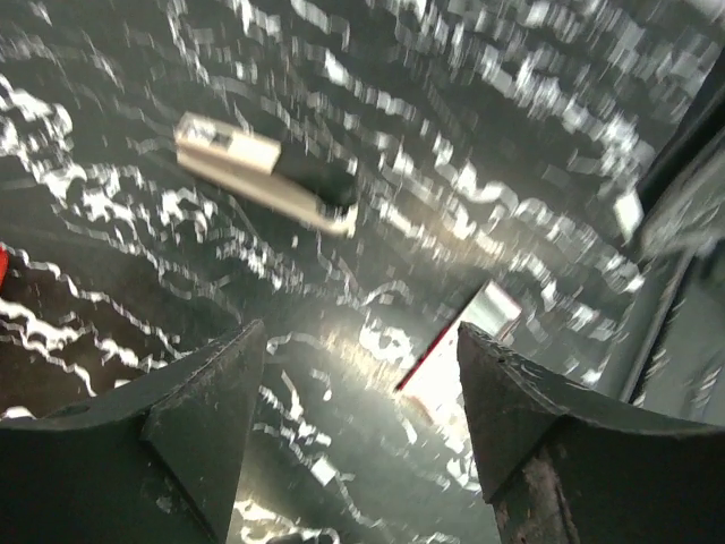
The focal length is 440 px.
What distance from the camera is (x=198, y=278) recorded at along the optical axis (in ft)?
1.13

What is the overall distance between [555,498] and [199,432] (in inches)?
2.76

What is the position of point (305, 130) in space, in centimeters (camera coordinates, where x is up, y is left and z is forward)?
(12.8, 5.2, 38.7)

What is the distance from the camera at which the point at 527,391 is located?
89mm

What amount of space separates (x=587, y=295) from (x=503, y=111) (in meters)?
0.20

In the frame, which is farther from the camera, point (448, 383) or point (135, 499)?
point (448, 383)

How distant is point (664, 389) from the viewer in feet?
1.32

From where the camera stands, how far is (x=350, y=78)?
0.41 meters

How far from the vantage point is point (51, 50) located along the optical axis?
358 millimetres

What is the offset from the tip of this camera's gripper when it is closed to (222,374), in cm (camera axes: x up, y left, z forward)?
(-0.5, 3.3, -4.2)

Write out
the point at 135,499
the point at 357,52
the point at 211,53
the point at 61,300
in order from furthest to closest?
the point at 357,52 → the point at 211,53 → the point at 61,300 → the point at 135,499

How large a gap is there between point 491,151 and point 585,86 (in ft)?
0.47

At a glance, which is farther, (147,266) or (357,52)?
(357,52)

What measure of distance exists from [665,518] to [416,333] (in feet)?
1.04

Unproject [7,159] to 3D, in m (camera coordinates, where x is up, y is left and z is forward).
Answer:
(0.089, 0.273, 0.334)

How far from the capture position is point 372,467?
340 mm

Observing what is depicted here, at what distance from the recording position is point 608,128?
45.6cm

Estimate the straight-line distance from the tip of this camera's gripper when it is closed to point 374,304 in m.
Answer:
0.22

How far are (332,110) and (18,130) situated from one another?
9.83 inches

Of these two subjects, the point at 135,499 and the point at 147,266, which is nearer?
the point at 135,499

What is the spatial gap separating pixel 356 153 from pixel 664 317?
33.3 centimetres

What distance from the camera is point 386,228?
38.3 cm

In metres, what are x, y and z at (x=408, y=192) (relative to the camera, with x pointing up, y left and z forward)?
(0.075, -0.039, 0.394)

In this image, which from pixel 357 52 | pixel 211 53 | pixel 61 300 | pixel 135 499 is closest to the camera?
pixel 135 499

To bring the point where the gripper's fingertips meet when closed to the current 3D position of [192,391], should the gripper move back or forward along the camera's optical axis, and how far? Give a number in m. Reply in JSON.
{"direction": "back", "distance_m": 0.060}

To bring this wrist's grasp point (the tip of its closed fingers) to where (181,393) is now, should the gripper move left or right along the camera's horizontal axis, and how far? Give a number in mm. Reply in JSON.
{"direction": "left", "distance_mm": 34}

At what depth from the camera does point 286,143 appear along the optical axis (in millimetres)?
381
